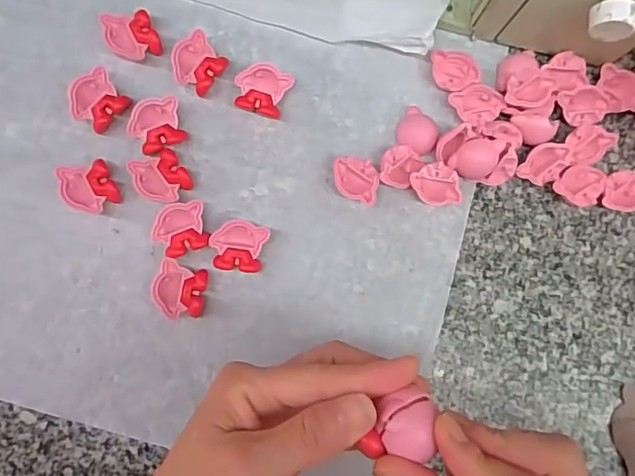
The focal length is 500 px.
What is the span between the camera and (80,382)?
32.6cm

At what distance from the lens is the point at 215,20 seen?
35.7 centimetres

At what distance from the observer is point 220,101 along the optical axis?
1.158 ft

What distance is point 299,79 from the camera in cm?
35.9

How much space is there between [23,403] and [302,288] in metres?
0.197

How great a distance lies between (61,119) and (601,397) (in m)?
0.419

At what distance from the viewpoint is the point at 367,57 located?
36.6 centimetres

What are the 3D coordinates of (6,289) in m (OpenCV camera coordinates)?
(-0.204, 0.034, 0.325)

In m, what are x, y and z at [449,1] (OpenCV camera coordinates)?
(0.092, -0.166, 0.357)

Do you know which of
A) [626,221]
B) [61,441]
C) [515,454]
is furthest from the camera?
[626,221]

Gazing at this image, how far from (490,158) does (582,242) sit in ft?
0.309

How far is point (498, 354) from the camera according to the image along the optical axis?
352mm

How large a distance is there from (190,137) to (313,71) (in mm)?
99

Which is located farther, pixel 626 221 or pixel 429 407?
pixel 626 221

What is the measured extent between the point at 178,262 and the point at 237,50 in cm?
15.6

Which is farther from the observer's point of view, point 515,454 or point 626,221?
point 626,221

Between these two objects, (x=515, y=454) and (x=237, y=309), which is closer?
(x=515, y=454)

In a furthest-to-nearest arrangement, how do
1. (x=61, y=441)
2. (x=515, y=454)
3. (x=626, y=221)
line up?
(x=626, y=221)
(x=61, y=441)
(x=515, y=454)

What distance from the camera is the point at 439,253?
0.356m

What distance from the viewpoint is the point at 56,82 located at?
1.129 ft

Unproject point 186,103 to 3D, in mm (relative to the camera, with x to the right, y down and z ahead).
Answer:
(-91, -94, 349)

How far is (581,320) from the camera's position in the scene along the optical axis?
0.359m
